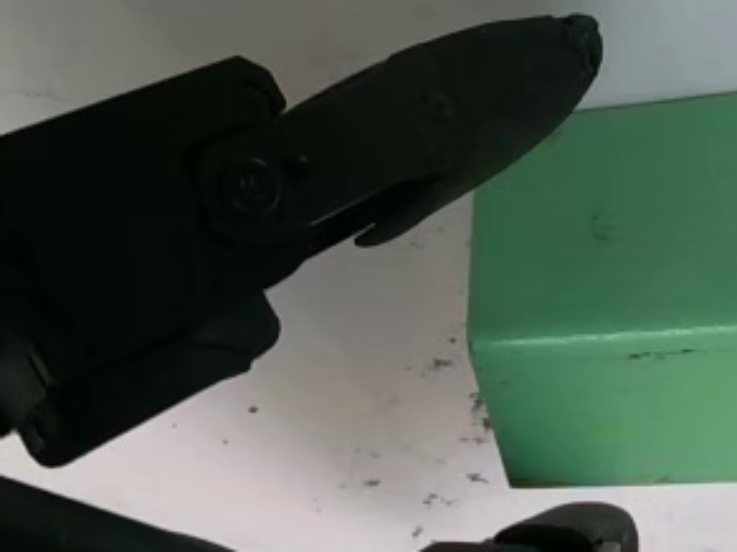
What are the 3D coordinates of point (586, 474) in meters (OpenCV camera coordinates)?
(0.036, 0.033, 0.162)

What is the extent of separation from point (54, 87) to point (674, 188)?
0.105 meters

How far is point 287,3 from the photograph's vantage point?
0.159 m

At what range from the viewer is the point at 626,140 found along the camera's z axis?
6.30 inches

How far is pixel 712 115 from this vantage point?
159 millimetres

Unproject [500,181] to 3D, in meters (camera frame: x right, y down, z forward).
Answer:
(0.021, -0.015, 0.160)

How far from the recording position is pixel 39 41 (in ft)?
0.554

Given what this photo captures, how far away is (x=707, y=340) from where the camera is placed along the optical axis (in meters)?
0.134

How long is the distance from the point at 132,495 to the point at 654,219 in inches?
8.02

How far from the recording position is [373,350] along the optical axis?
23.1 cm

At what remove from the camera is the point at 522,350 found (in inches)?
5.51

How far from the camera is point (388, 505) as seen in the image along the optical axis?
0.289 meters

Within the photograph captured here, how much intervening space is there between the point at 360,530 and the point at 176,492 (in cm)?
5.8

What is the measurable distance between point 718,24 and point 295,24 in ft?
0.211

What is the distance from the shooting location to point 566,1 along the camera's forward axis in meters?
0.153

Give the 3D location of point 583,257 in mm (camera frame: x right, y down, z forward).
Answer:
(31, -3, 146)

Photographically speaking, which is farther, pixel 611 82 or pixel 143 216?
pixel 611 82

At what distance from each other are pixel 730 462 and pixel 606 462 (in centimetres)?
1.9

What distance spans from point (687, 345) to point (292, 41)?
7.8cm
